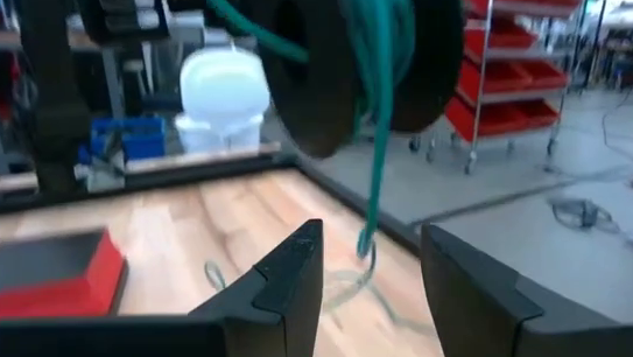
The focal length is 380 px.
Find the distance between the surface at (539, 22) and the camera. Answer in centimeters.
Approximately 303.9 cm.
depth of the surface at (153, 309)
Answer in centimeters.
Approximately 35.0 cm.
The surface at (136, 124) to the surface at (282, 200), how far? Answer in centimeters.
Approximately 181.3 cm.
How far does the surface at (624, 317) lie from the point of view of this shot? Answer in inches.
Approximately 53.9 in.
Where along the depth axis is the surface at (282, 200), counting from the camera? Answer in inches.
Approximately 22.9 in.
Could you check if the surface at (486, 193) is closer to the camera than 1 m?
No.
